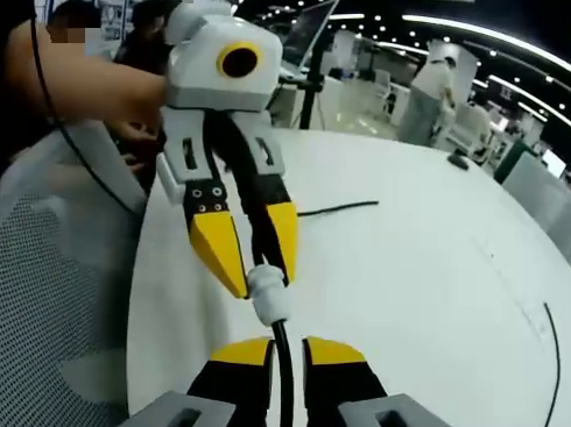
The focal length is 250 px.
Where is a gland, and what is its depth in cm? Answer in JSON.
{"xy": [267, 294], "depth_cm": 12.0}
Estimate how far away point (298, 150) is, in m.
0.53
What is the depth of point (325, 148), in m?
0.57
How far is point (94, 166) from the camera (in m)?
0.24
